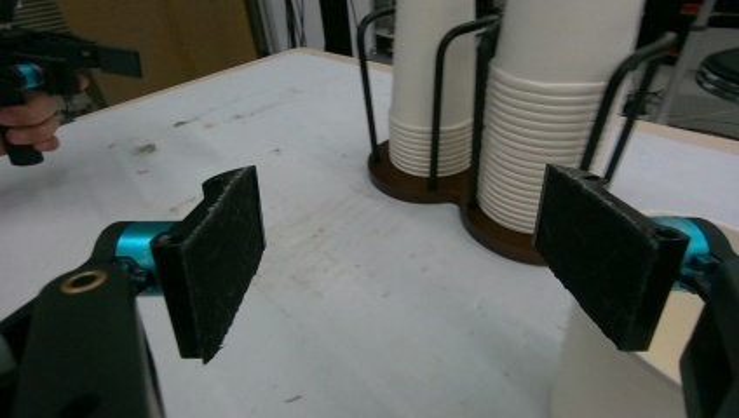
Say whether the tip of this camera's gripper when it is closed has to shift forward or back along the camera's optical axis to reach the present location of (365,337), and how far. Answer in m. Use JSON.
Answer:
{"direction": "forward", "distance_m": 0.099}

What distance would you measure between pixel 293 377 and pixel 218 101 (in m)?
0.441

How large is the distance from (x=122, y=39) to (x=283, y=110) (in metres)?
1.478

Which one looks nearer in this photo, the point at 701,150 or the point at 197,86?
the point at 701,150

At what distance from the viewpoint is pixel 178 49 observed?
1.683 m

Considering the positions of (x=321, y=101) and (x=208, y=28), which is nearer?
(x=321, y=101)

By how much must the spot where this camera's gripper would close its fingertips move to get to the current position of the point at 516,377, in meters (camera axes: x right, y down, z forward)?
(0.064, 0.077, 0.074)

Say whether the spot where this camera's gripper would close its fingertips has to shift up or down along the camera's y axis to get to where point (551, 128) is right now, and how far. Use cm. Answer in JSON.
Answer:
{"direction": "up", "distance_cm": 5.0}

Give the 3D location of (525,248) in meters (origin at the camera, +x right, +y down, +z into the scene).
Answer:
(0.099, 0.025, 0.240)

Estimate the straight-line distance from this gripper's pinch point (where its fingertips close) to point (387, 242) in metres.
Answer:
0.159

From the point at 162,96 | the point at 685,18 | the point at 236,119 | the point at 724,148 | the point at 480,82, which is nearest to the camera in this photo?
the point at 480,82

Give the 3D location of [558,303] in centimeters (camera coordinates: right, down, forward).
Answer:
(10.9, 5.5, 21.8)

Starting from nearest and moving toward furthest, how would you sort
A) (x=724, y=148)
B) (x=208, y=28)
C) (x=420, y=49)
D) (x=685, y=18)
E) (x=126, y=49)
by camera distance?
1. (x=420, y=49)
2. (x=126, y=49)
3. (x=724, y=148)
4. (x=208, y=28)
5. (x=685, y=18)

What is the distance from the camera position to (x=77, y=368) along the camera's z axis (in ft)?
0.151

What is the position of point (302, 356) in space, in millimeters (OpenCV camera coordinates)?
(-36, 80, 205)

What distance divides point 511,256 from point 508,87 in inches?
4.18

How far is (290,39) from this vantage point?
1.311 metres

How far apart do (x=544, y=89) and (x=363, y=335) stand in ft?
0.536

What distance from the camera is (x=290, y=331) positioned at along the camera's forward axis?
0.714 ft

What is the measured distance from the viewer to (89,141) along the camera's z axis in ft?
1.495

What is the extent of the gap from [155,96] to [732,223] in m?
0.672

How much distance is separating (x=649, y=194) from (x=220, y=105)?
49.5cm

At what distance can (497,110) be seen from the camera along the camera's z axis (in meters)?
0.223

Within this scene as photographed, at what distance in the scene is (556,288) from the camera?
8.93 inches

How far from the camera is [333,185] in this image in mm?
336

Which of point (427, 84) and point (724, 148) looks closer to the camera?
point (427, 84)

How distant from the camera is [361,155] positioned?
0.374 m
